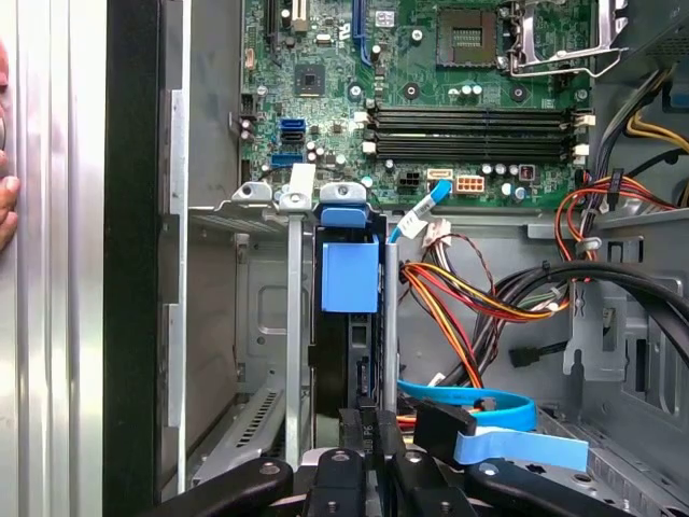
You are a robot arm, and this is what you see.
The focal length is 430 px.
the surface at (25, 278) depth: 0.325 m
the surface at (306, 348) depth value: 0.168 m
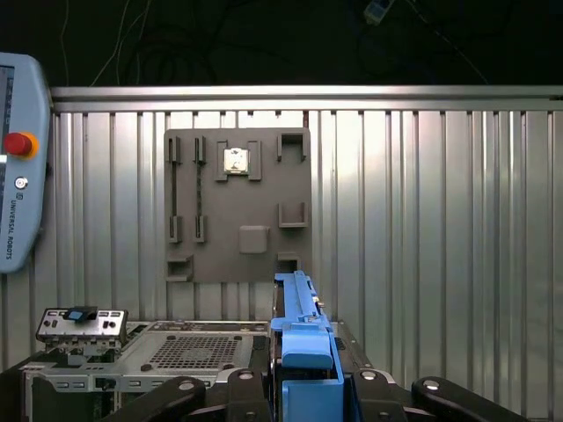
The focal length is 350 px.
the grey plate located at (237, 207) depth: 0.486 m
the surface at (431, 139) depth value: 0.498 m
